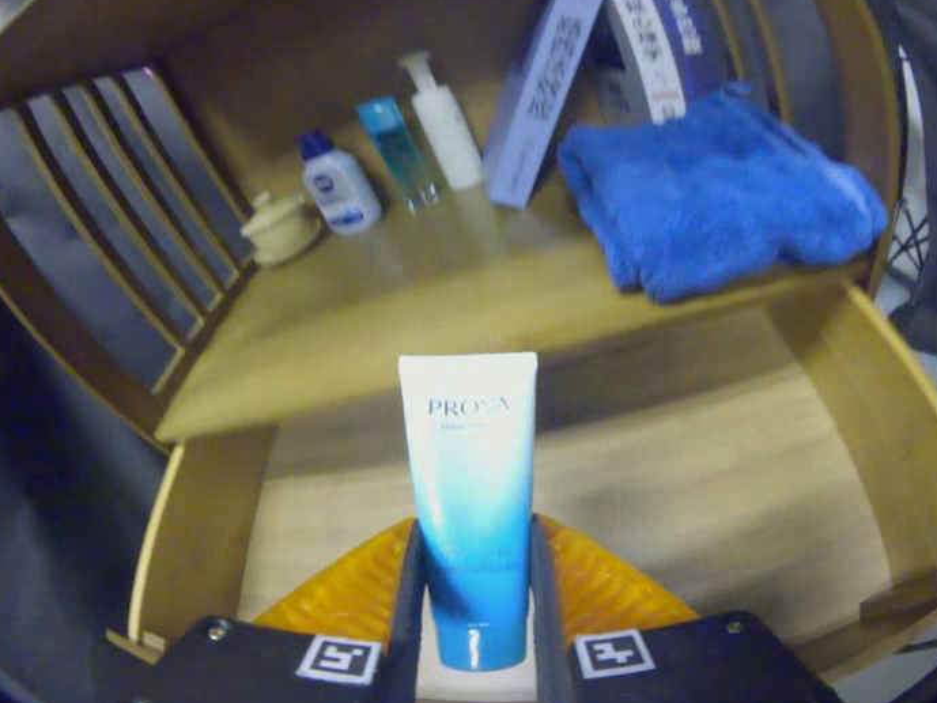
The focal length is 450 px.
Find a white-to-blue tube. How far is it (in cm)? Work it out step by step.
Location: (471, 491)
Opposite edges: (416, 513), (531, 513)
Apparent size = 531 − 416 = 115 px
True size ≈ 3.4 cm
Distance = focal length × true size ÷ apparent size = 450 × 3.4 ÷ 115 = 13.3 cm
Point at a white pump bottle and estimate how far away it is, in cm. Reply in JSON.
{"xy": [441, 124], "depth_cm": 40.6}
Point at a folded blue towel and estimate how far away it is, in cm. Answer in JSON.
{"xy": [713, 192], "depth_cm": 21.9}
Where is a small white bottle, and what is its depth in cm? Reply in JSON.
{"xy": [339, 185], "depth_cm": 42.2}
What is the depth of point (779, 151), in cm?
20.9
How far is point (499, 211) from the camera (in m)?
0.411
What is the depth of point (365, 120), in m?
0.381
